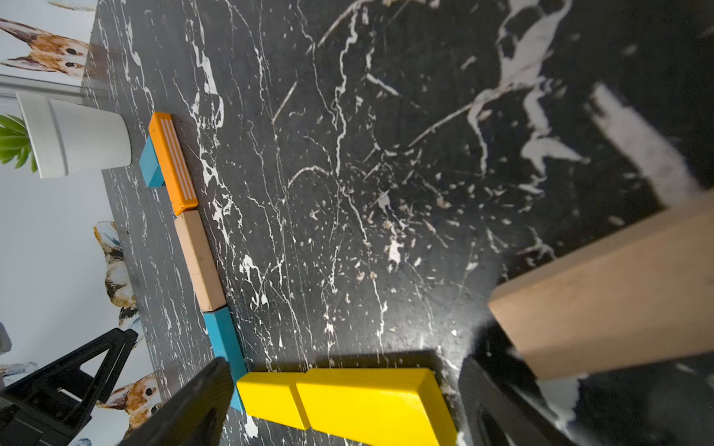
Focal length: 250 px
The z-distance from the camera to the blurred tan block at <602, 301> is 6.2 centimetres.
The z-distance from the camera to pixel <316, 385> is 14.4 centimetres.
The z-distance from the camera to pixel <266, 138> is 15.7 centimetres.
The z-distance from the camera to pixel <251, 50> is 15.1 centimetres.
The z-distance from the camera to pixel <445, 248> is 9.9 centimetres.
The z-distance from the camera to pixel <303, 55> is 12.6 centimetres.
